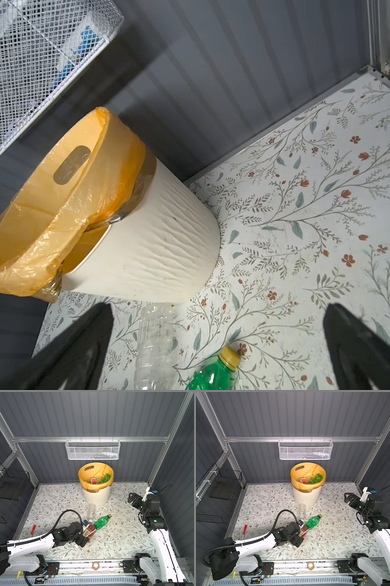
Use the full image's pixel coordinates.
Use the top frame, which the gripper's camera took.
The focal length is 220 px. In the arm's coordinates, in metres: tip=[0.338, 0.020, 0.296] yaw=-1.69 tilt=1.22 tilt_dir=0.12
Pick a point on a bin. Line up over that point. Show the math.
Bin: at (154, 249)
Spot straight below the gripper: (334, 357)
Offset right in the image ≈ -0.183 m
Offset up in the image ≈ 0.120 m
Image right, in the arm's axes = (cos(yaw), sin(yaw)) = (cos(-1.69), sin(-1.69)) = (-0.119, -0.993)
Image up, in the arm's axes = (-sin(yaw), cos(yaw)) = (0.993, -0.119)
Move = offset right × image right + offset up × image up = -0.183 × (-0.119, -0.993) + 0.120 × (0.993, -0.119) = (0.141, 0.167) m
New position = tip + move = (0.338, 0.020) + (0.141, 0.167) = (0.479, 0.187) m
Distance to move = √(0.141² + 0.167²) = 0.219 m
Already lined up (within 0.02 m)? 0.219 ≥ 0.02, so no
